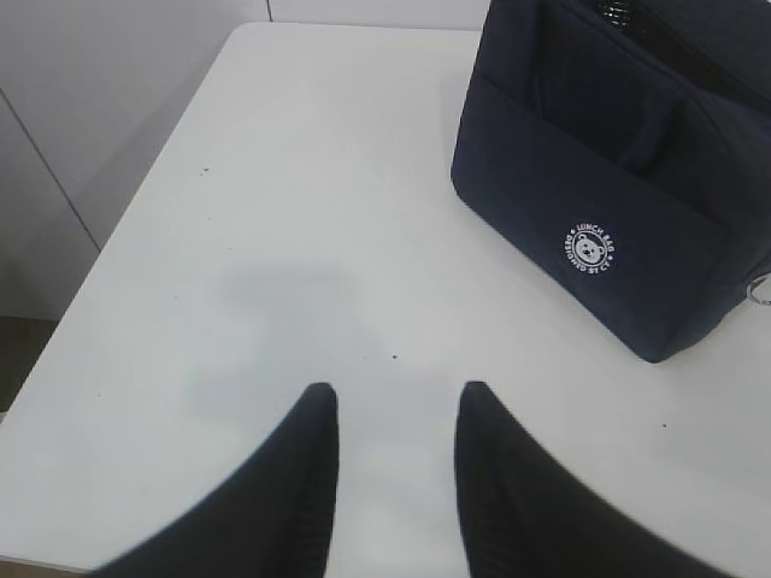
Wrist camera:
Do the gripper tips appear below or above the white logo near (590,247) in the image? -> Below.
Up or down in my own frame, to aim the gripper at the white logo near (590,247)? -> Down.
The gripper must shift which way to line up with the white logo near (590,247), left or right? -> Right.
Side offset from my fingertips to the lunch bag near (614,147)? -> Right 12.1 centimetres.
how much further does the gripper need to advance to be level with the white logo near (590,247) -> 24.2 centimetres.
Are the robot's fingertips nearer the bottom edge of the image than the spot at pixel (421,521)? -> No.
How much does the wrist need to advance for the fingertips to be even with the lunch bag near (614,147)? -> 22.6 centimetres.
